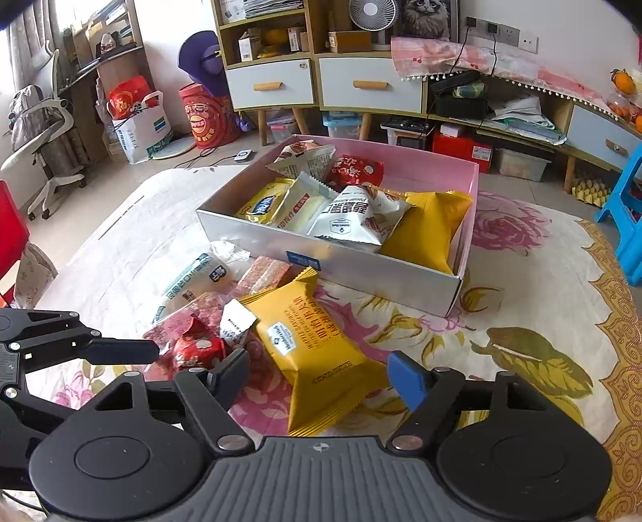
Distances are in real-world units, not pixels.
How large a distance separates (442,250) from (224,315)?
169mm

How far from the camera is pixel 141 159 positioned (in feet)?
4.578

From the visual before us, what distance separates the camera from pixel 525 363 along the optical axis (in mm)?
184

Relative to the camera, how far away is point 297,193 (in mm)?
288

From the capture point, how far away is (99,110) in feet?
3.831

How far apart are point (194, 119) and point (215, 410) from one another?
4.999 feet

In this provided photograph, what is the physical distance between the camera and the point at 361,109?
94.1 centimetres

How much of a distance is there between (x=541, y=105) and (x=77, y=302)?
1372mm

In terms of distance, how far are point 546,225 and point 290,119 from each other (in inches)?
43.18

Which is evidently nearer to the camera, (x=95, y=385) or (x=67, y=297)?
(x=95, y=385)

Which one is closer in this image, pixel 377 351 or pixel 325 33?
pixel 377 351

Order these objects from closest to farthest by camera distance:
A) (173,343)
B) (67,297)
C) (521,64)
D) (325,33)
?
(173,343), (67,297), (521,64), (325,33)

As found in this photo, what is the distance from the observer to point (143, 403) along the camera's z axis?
2.43 inches

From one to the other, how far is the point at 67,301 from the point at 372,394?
1.244 ft

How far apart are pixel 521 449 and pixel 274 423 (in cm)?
16.3

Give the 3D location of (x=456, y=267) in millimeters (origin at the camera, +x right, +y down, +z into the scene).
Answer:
(102, -13, 212)

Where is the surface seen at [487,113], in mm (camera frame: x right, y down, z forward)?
(572, -591, 793)

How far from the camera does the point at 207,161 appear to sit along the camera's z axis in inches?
47.11

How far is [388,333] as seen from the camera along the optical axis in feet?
0.713

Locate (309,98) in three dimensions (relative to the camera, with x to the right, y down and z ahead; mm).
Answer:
(-49, -690, 959)

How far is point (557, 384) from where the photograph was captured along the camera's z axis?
16.7 cm

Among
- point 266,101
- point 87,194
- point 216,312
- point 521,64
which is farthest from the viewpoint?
point 87,194

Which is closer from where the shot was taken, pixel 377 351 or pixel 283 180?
pixel 377 351
